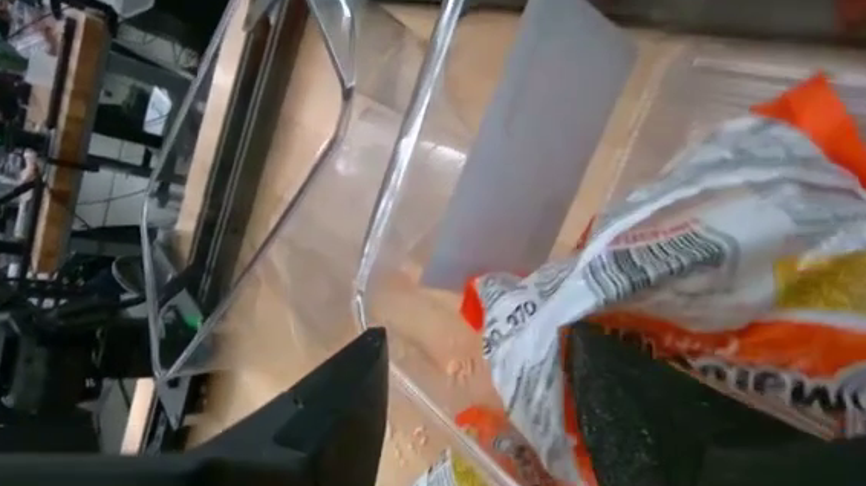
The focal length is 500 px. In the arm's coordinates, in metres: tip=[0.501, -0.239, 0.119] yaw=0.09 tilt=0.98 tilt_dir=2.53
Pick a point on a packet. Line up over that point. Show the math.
Packet: at (747, 262)
Where the gripper would land: (526, 355)
Offset right in the image ~ 0.046 m
Offset up in the image ~ 0.018 m
Image right, in the arm's axes = (cos(yaw), sin(yaw)) = (cos(0.09), sin(0.09)) = (0.996, 0.090)
Image up, in the arm's axes = (-sin(yaw), cos(yaw)) = (-0.090, 0.996)
Move = offset right * image right + offset up * image up = 0.046 * (0.996, 0.090) + 0.018 * (-0.090, 0.996) = (0.044, 0.022) m
New position = tip + move = (0.501, -0.239) + (0.044, 0.022) = (0.545, -0.217) m
Length of the move = sqrt(0.044**2 + 0.022**2) = 0.049 m
Lined up to begin with (within 0.02 m)? 0.049 >= 0.02, so no
